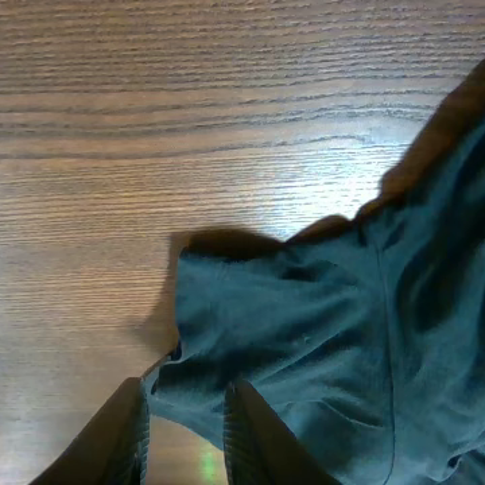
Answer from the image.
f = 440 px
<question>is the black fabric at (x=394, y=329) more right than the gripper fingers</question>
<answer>yep</answer>
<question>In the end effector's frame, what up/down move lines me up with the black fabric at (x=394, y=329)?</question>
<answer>The up/down offset of the black fabric at (x=394, y=329) from the tool axis, in the gripper's own frame, is 69 mm down.</answer>
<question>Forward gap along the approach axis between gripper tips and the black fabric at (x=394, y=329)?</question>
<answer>The gripper's remaining advance to be level with the black fabric at (x=394, y=329) is 121 mm.</answer>
